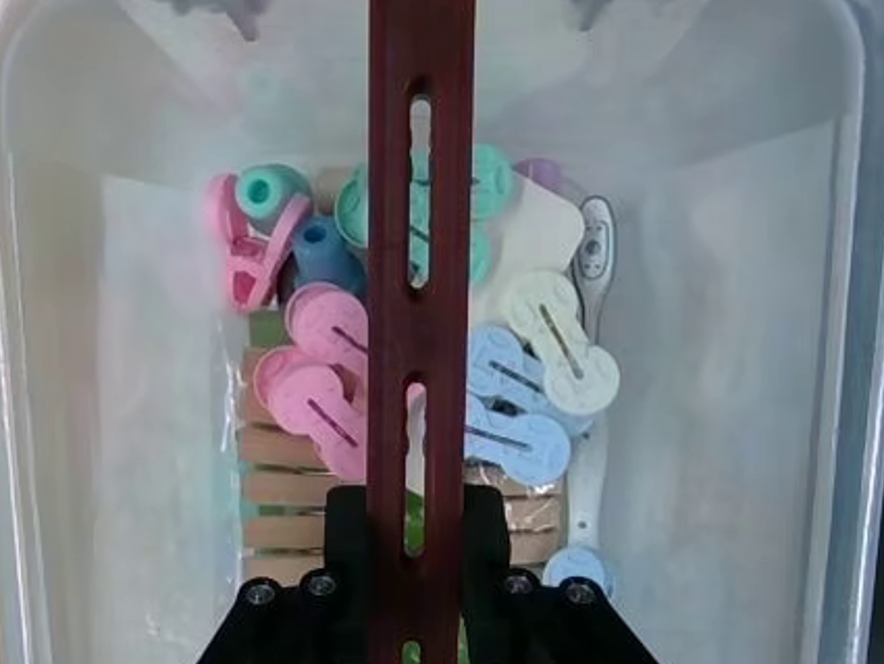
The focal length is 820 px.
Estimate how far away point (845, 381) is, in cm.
17.8
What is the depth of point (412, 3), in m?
0.15
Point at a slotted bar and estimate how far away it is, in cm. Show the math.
Pixel: (423, 30)
Edges: (368, 304), (466, 305)
Apparent size = sqrt((466 - 368)^2 + (305 - 304)^2) = 98 px
Physical size ≈ 1.9 cm
Depth = focal length * physical size / apparent size = 820 * 1.9 / 98 = 15.9 cm
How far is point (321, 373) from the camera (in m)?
0.29
